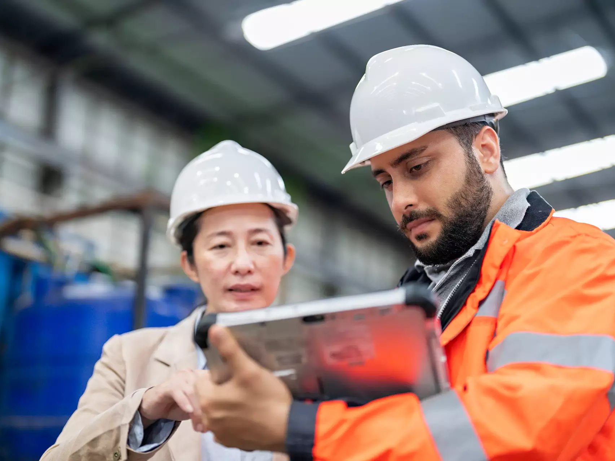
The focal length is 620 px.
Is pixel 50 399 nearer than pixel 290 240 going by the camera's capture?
Yes

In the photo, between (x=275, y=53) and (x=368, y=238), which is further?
(x=368, y=238)

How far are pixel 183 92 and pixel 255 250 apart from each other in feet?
24.5

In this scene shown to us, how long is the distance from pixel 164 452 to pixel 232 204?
866mm

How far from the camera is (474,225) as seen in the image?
5.09 feet

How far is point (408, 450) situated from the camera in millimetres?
1031

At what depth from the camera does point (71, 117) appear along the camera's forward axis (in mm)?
8255

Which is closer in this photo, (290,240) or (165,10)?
(165,10)

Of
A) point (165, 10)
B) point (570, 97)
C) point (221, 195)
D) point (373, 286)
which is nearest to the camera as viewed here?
point (221, 195)

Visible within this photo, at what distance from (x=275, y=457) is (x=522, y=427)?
3.44 feet

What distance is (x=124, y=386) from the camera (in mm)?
2023

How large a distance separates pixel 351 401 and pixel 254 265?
40.9 inches

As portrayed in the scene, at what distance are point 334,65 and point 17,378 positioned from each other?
578cm

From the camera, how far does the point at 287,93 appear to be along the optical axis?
29.8 ft

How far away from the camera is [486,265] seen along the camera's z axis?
1.36 metres

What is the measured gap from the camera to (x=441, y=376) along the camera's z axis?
1.11 meters

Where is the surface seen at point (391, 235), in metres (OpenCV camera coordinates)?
(2.04, 0.11, 15.18)

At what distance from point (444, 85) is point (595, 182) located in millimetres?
10358

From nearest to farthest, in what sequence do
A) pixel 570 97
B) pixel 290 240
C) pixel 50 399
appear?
pixel 50 399
pixel 570 97
pixel 290 240

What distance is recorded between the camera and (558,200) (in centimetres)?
1155

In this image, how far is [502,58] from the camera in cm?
800

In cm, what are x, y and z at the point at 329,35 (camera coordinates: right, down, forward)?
(27, -241, 769)

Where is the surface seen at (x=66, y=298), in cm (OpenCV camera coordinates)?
(-165, 46, 423)
